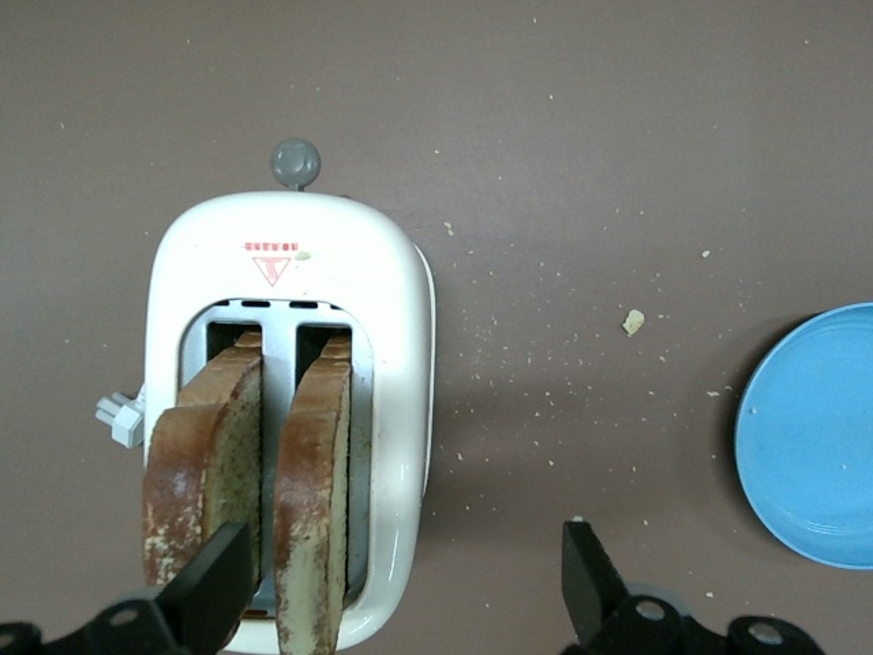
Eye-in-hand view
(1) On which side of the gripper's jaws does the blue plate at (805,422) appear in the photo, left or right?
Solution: Right.
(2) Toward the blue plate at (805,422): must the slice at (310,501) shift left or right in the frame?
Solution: Right.
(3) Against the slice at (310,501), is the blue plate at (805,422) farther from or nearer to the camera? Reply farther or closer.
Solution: Farther.
